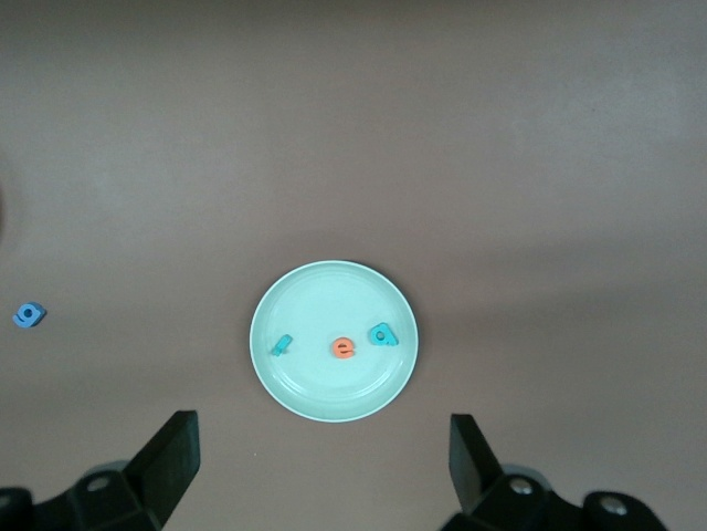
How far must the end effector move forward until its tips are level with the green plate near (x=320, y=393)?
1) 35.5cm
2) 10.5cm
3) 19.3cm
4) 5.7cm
1
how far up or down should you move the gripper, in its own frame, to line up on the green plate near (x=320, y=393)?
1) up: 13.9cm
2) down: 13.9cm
2
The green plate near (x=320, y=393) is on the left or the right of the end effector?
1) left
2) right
1
